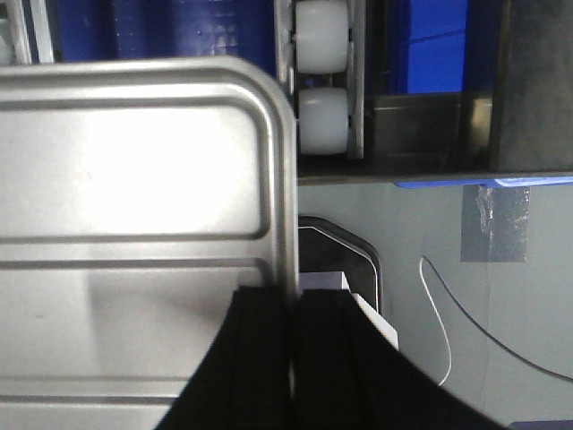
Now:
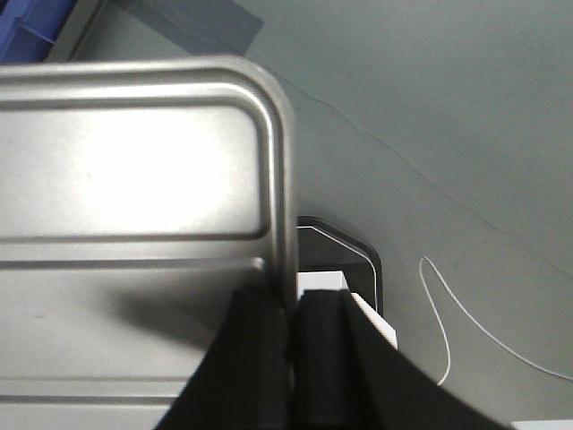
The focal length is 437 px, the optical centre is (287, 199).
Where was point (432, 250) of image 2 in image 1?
[433, 249]
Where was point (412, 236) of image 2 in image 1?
[412, 236]
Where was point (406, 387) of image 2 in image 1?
on the gripper
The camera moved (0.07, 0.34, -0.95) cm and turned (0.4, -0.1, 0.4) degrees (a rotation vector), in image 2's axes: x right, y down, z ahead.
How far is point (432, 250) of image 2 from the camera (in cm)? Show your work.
Match in image 1: (433, 249)
Lens distortion: small
With the camera's turn undone = (433, 249) rotated by (-0.4, 0.1, -0.4) degrees = (434, 251)
Parallax in x = 434 - 432 = 2 px, too small to triangulate
Estimated depth ≈ 93.6 cm
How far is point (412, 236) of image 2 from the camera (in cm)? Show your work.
Match in image 1: (412, 236)
Lens distortion: small
With the camera's turn undone = (412, 236) rotated by (-0.4, 0.1, -0.4) degrees = (413, 238)
Parallax in y = 238 - 236 = 2 px, too small to triangulate
Estimated depth ≈ 93.3 cm
